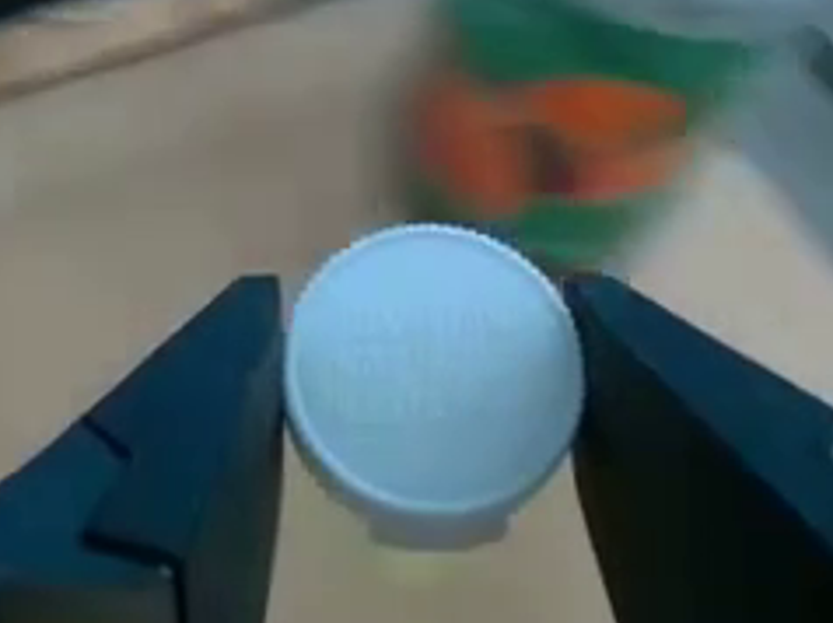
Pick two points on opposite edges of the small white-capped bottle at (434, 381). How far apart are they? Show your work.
Actual size ≈ 2.8 cm
Opposite edges: (434, 225), (434, 547)
Size in the image = 547 − 225 = 322 px
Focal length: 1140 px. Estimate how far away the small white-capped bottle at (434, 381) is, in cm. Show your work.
Distance from the camera = focal length × actual size ÷ size in the image = 1140 × 2.8 ÷ 322 = 9.9 cm
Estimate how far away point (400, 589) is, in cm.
33.1
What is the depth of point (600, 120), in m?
0.180
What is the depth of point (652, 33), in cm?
16.5
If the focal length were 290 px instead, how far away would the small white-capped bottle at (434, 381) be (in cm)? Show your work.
Distance from the camera = focal length × actual size ÷ size in the image = 290 × 2.8 ÷ 322 = 2.5 cm
